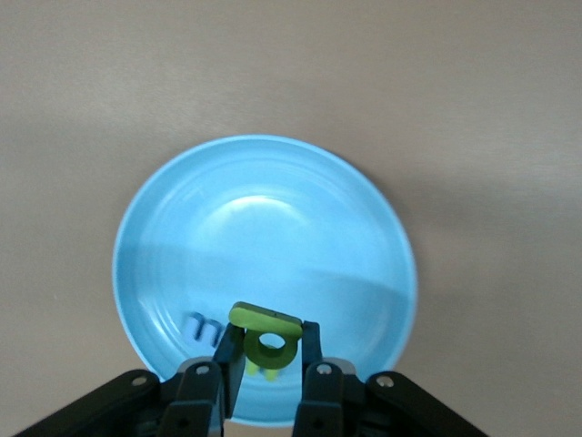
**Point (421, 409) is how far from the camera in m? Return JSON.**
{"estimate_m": 0.097}

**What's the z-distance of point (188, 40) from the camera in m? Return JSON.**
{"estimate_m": 0.230}

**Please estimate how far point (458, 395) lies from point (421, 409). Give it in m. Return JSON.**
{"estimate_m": 0.201}

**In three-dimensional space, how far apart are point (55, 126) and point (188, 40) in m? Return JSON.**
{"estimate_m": 0.115}

